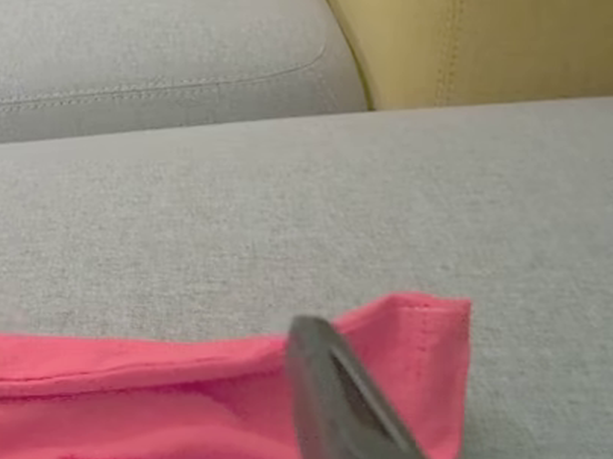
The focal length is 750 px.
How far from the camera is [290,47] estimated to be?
0.613 meters

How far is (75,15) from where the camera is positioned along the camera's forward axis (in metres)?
0.624

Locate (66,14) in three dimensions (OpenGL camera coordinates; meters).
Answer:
(-0.204, 0.186, -0.625)

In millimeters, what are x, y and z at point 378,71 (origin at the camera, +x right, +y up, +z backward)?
(52, 123, -626)

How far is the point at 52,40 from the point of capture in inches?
23.34

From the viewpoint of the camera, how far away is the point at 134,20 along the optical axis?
61.6 centimetres

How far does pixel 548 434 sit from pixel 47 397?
0.479ft

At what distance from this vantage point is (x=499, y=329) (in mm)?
270

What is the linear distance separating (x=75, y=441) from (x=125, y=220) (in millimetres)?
135

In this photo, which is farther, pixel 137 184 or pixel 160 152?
pixel 160 152

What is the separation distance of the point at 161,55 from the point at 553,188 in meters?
0.336

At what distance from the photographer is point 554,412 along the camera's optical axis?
0.789 feet

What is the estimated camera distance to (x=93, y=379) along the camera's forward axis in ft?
0.683

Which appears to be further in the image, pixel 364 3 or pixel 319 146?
pixel 364 3

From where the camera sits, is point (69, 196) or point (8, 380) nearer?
point (8, 380)

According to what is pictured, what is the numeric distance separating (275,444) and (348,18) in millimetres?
548

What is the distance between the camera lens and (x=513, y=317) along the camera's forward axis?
0.902ft

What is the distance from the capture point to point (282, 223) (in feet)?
1.049

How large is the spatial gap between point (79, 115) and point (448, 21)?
266 millimetres

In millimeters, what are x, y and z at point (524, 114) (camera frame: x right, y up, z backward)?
(110, 60, -435)

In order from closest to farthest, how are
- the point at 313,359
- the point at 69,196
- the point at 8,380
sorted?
the point at 313,359 → the point at 8,380 → the point at 69,196

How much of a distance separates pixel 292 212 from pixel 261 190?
0.081 feet

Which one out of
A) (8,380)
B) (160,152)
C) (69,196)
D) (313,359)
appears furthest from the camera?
(160,152)
